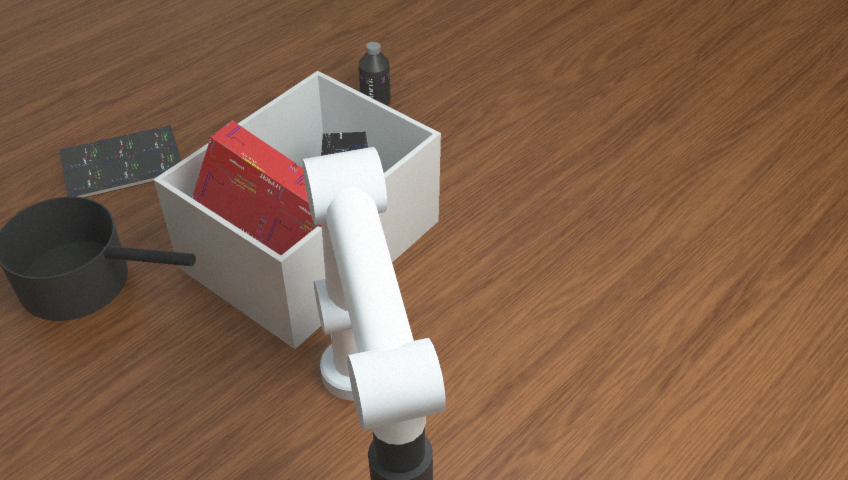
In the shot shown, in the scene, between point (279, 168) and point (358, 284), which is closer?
point (358, 284)

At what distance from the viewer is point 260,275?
4.759 feet

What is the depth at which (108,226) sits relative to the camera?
1.642m

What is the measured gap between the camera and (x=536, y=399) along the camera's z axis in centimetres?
146.5

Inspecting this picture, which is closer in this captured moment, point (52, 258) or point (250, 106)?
point (52, 258)

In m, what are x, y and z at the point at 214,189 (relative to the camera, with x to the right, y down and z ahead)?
(-0.346, -0.083, 1.481)

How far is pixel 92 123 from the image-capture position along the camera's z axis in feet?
6.412

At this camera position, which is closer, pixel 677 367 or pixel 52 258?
pixel 677 367

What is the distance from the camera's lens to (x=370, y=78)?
1.932 meters

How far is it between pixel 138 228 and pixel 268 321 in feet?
1.251

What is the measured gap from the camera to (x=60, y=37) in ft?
7.167

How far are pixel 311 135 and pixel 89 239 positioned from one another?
0.468 metres

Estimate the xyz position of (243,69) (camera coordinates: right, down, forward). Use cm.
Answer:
(-42.3, -39.9, 209.7)

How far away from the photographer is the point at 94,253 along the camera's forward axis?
5.511 feet

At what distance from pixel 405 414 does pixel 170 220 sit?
76.2 cm

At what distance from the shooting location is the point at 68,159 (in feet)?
6.085

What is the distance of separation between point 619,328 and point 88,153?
3.723 feet

